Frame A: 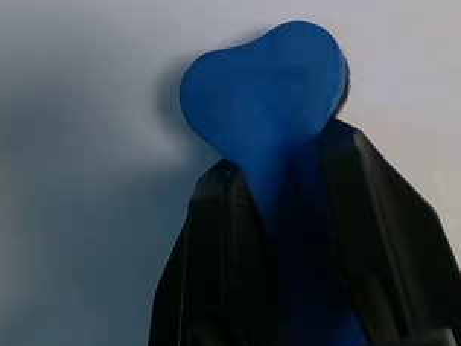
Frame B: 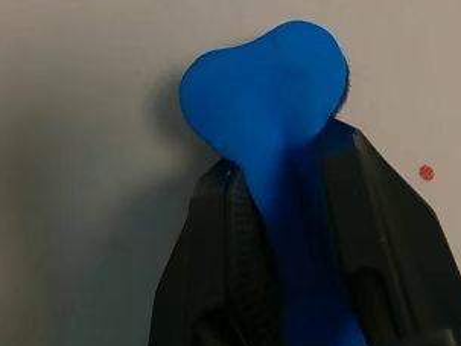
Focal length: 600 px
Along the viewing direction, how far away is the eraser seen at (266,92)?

12.5 centimeters

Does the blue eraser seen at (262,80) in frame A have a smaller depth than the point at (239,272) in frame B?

No

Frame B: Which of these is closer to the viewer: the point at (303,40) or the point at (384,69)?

The point at (303,40)

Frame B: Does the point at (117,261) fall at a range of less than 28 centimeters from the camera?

Yes

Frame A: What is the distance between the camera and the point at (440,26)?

14.6 centimeters

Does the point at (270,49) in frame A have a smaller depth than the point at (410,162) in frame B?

Yes

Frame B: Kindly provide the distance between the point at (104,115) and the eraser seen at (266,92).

5.4 centimeters

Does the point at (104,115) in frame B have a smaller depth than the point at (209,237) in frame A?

No

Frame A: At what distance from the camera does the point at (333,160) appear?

10.6 centimeters

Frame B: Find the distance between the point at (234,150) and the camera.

12.4 centimeters

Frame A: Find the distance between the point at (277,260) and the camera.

11.8 centimeters

